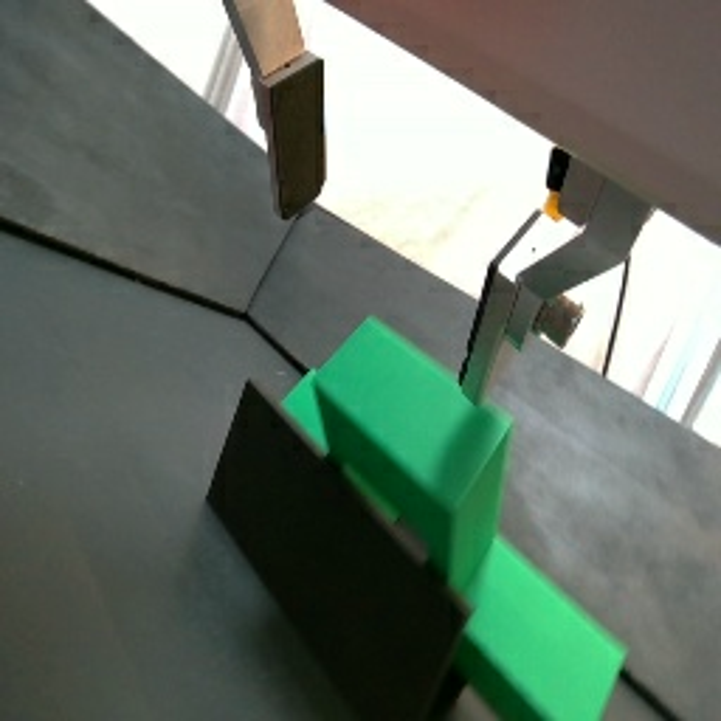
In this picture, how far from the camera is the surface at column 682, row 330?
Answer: roughly 46.5 cm
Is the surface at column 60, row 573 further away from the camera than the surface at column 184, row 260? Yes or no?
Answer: no
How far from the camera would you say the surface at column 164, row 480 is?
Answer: roughly 20.2 cm
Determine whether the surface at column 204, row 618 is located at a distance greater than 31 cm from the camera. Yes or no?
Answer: no
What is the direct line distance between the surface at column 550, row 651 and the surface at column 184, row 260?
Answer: roughly 44.1 cm
